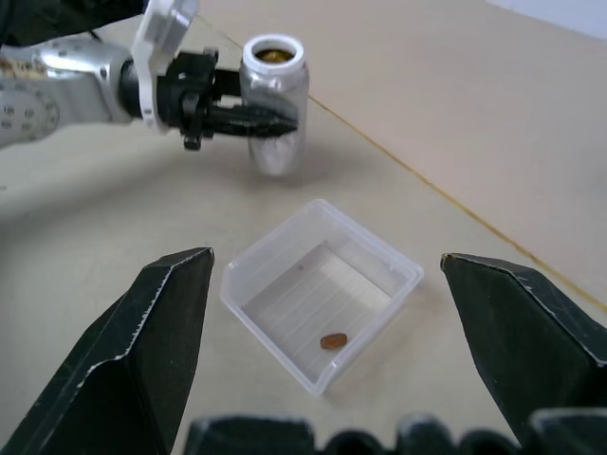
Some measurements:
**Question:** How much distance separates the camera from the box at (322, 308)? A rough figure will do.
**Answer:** ~0.26 metres

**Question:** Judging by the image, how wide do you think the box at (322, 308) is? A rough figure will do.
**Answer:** ~0.11 metres

